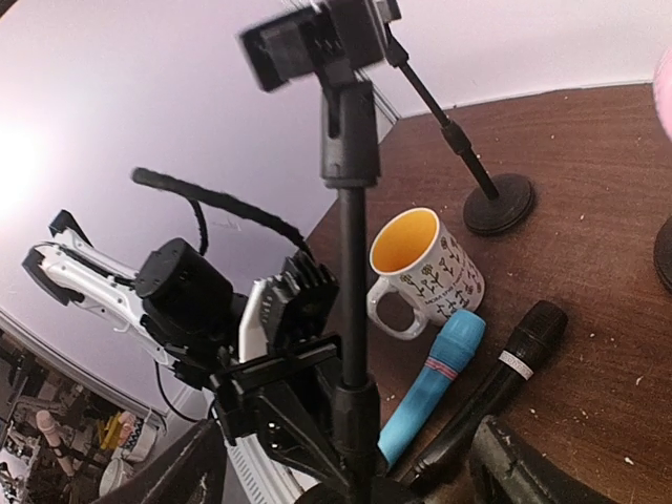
[request] Would pushing the black microphone located at column 536, row 336 toward the pale mug send it rightward in this image?
(a) no
(b) yes
[reply] (a) no
[request] From the camera's view, to catch the black microphone located at column 536, row 336 before it topples sideways into the pale mug, put the support on its left or right side?
(a) right
(b) left
[reply] (b) left
[request] Should someone behind the camera, looking the same way, grab the light blue microphone located at column 458, row 340 with their right or left hand to avoid reaching across their body?
(a) right
(b) left
[reply] (a) right
[request] Suppose the image is rotated 180 degrees. Which of the pale mug or the light blue microphone located at column 458, row 340 would end up nearer the top edge?
(a) the pale mug
(b) the light blue microphone
[reply] (b) the light blue microphone
[request] Assuming x increases rightward, does the light blue microphone located at column 458, row 340 have a smaller x-coordinate than the image's centre pixel?
(a) no
(b) yes
[reply] (a) no
